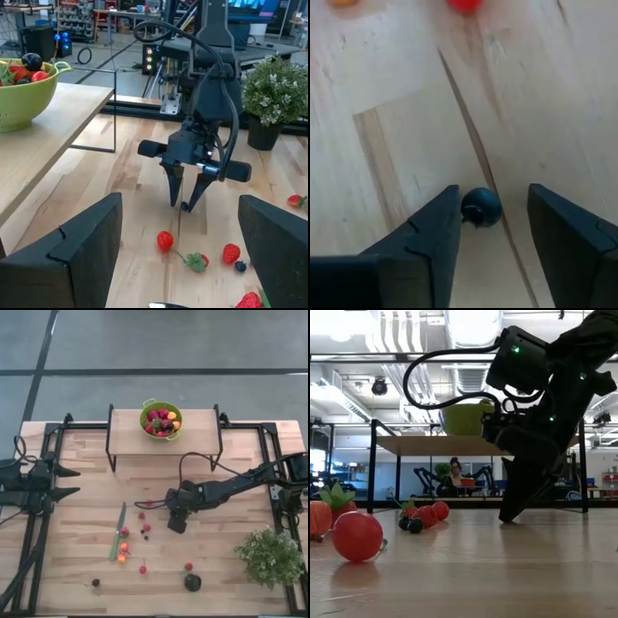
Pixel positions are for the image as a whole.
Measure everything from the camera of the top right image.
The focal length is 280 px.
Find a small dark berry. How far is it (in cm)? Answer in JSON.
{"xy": [481, 206], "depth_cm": 10.4}
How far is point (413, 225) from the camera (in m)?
0.07
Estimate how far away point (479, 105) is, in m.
0.11
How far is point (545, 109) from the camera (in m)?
0.11
